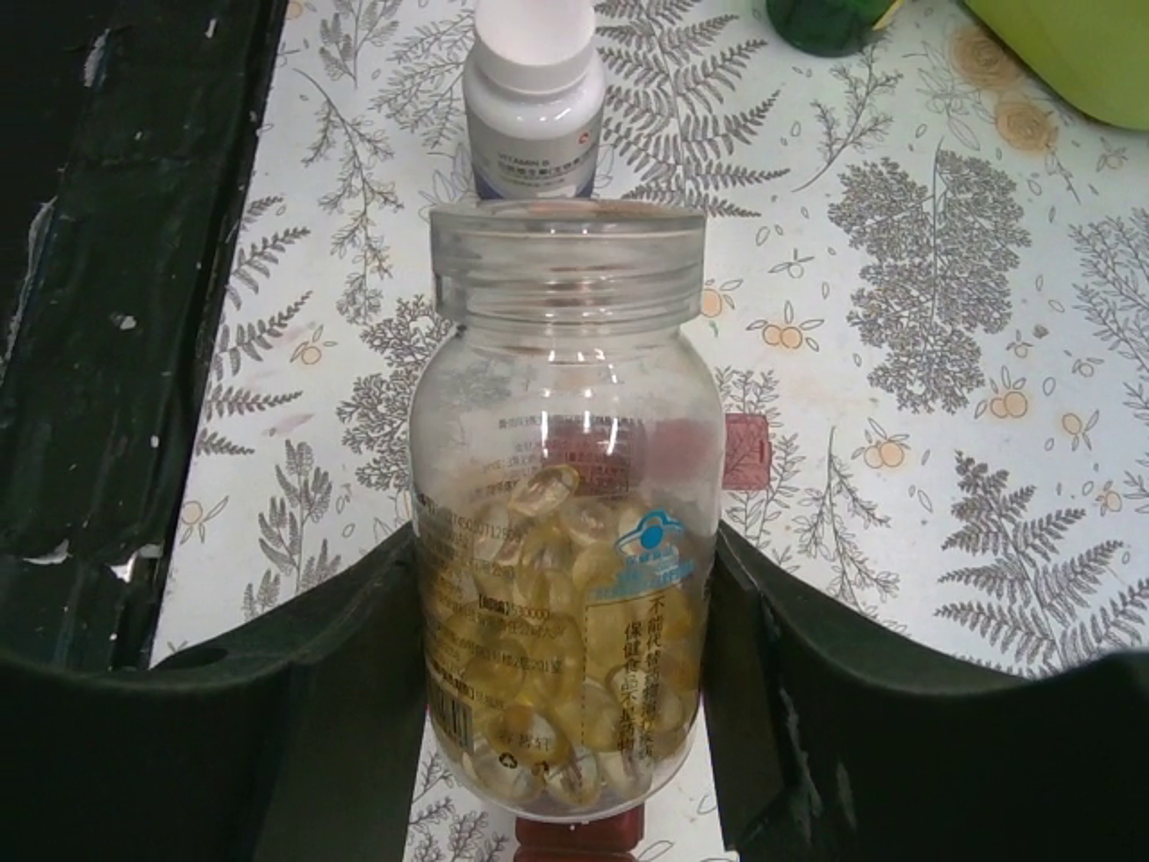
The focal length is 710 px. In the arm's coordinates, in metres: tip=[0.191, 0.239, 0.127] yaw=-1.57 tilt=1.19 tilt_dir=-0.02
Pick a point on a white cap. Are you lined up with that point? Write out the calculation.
White cap: at (532, 43)
Going straight down, the gripper lands at: (568, 529)
Offset right in the picture ≈ -0.012 m
Offset up in the picture ≈ 0.156 m
Picture right, in the arm's axes = (cos(yaw), sin(yaw)) = (cos(-1.57), sin(-1.57)) = (0.001, -1.000)
Picture up, in the arm's axes = (-sin(yaw), cos(yaw)) = (1.000, 0.001)
Move = offset right × picture right + offset up × picture up = -0.012 × (0.001, -1.000) + 0.156 × (1.000, 0.001) = (0.156, 0.012) m
New position = tip + move = (0.191, 0.239) + (0.156, 0.012) = (0.347, 0.251) m
Length of the move = √(0.156² + 0.012²) = 0.156 m
Lined up (within 0.02 m)? 0.156 ≥ 0.02, so no
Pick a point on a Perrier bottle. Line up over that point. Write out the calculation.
Perrier bottle: at (828, 27)
Going straight down, the gripper lands at: (568, 529)
Offset right in the picture ≈ 0.120 m
Offset up in the picture ≈ 0.248 m
Picture right, in the arm's axes = (cos(yaw), sin(yaw)) = (cos(-1.57), sin(-1.57)) = (0.001, -1.000)
Picture up, in the arm's axes = (-sin(yaw), cos(yaw)) = (1.000, 0.001)
Move = offset right × picture right + offset up × picture up = 0.120 × (0.001, -1.000) + 0.248 × (1.000, 0.001) = (0.248, -0.120) m
New position = tip + move = (0.191, 0.239) + (0.248, -0.120) = (0.439, 0.119) m
Length of the move = √(0.248² + (-0.120)²) = 0.276 m
Already lined up (within 0.02 m)? 0.276 ≥ 0.02, so no
